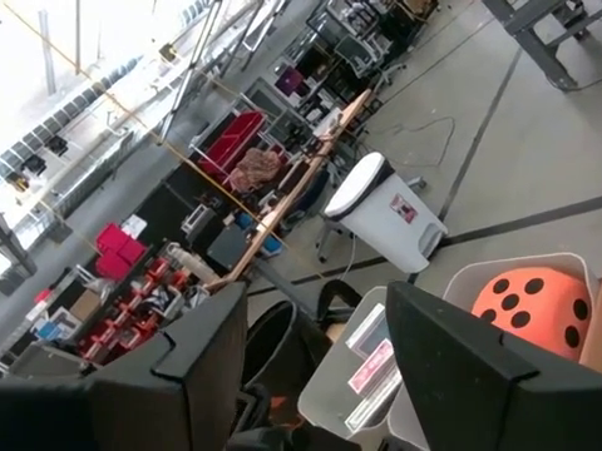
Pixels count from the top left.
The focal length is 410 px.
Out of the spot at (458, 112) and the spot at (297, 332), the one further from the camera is the spot at (458, 112).
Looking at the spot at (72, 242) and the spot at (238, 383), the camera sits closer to the spot at (238, 383).
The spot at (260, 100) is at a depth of 4.88 m.
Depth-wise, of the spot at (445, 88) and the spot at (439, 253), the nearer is the spot at (439, 253).
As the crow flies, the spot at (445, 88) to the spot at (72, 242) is 4.19 m.
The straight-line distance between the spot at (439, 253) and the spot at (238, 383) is 2.38 m.
